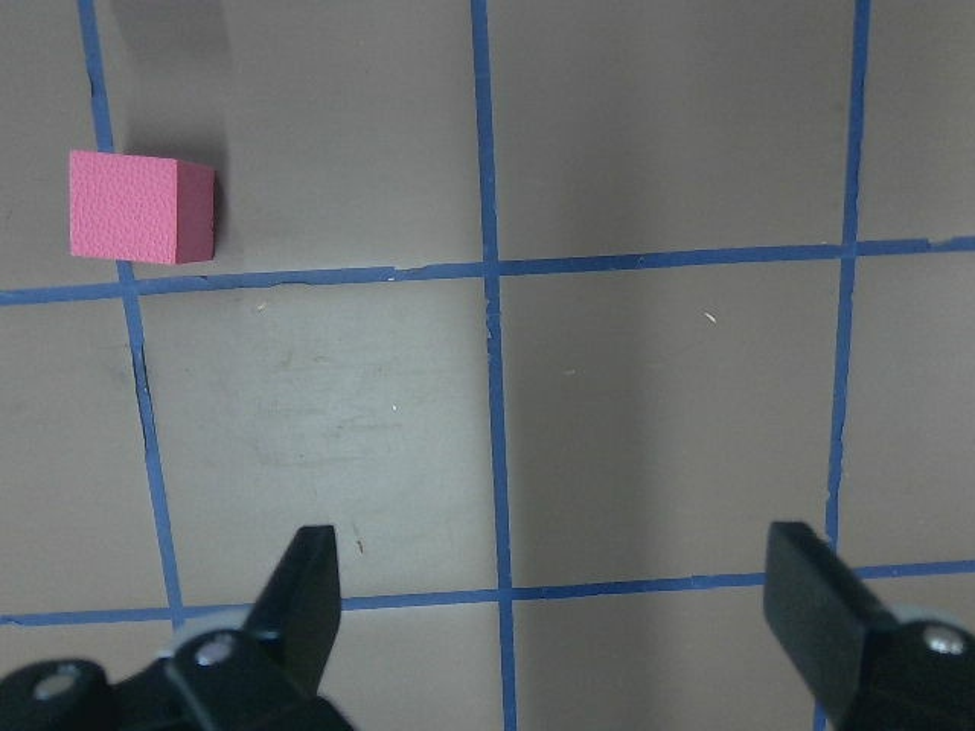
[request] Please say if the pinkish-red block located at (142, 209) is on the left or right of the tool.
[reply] left
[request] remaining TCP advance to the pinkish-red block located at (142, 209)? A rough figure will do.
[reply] 26 cm
